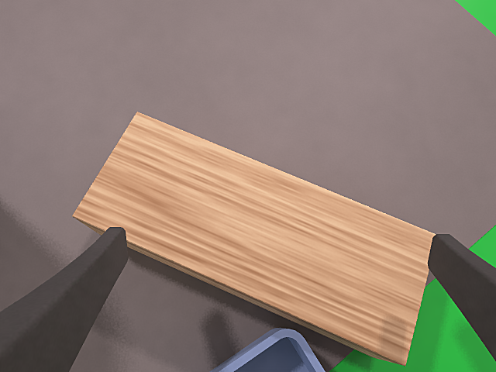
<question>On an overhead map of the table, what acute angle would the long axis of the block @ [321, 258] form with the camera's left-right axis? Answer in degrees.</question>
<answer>23</answer>
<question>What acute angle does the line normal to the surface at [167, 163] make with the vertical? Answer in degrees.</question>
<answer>0</answer>
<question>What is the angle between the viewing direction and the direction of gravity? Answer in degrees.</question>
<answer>20</answer>
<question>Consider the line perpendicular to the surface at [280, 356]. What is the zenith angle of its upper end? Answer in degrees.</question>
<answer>0</answer>
